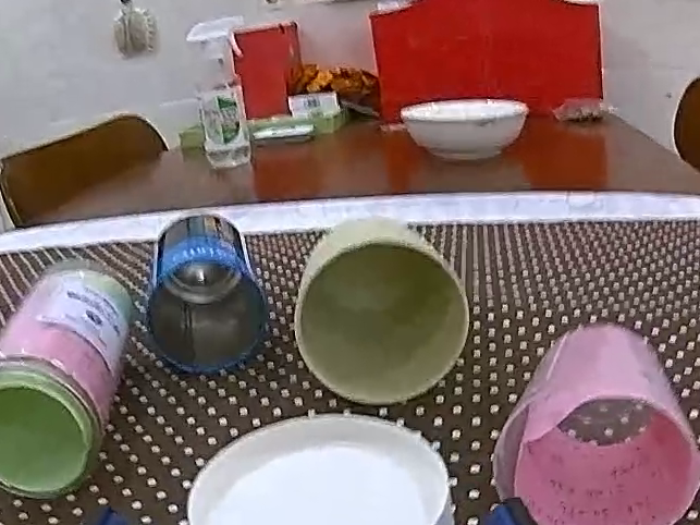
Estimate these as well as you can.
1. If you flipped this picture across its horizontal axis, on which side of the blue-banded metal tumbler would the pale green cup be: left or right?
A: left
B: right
B
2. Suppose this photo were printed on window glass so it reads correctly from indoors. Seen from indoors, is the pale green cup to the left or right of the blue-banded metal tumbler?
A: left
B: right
B
